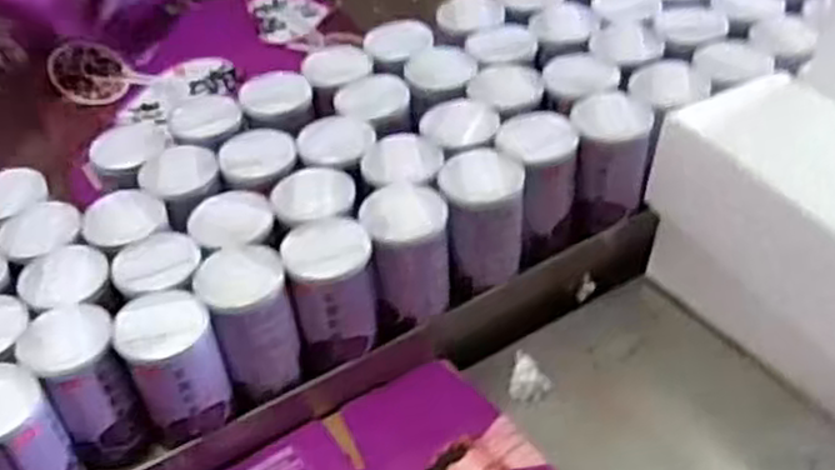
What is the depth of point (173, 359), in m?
0.628
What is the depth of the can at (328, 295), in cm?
70.2
